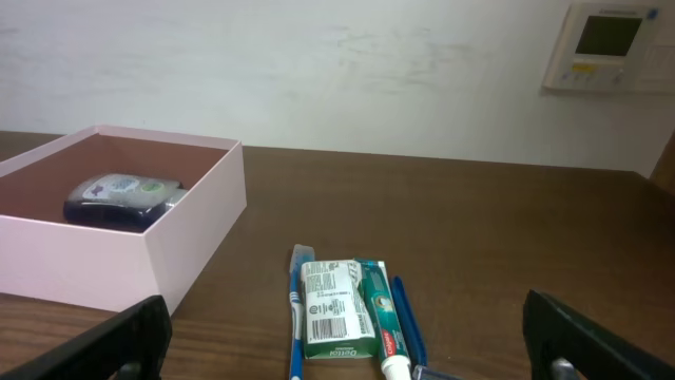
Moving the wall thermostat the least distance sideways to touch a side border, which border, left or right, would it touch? Right.
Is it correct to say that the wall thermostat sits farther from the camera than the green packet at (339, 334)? Yes.
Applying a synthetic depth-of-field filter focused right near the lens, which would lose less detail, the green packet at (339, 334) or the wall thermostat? The green packet.
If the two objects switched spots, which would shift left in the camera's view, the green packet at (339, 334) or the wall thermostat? The wall thermostat.
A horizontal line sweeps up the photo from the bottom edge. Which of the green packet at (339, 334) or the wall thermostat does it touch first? The green packet.
